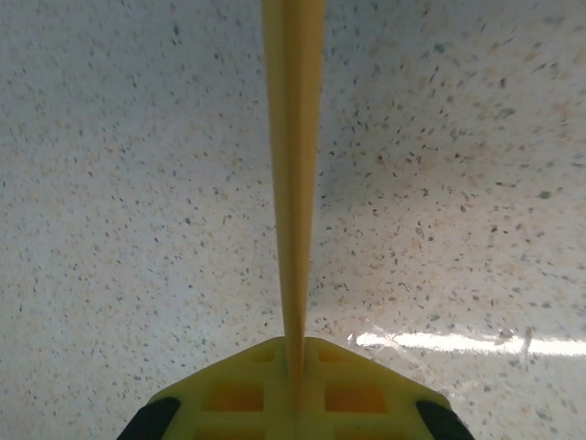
Operator: Along the viewing direction, how far away is the surface at (328, 168) in cm?
Robot: 18.2 centimetres.
Operator: When you look at this photo, can you tell me which of the two, the surface at (138, 370) or the surface at (178, 60), is positioned farther away from the camera that took it?
Robot: The surface at (138, 370).
Operator: What is the distance between the camera and the surface at (239, 70) in cm?
Robot: 19.2 centimetres.
Operator: More than 40 centimetres between the camera and the surface at (522, 242)?
Robot: No.
Operator: Can you measure the surface at (239, 70) to the surface at (562, 224) in cm?
Robot: 16.3 centimetres.
Operator: I'd like the distance from the camera to the surface at (140, 208). (Unit: cm)
Robot: 23.1 centimetres.
Operator: What depth does the camera see the surface at (562, 224) at in cm?
Robot: 15.0 centimetres.
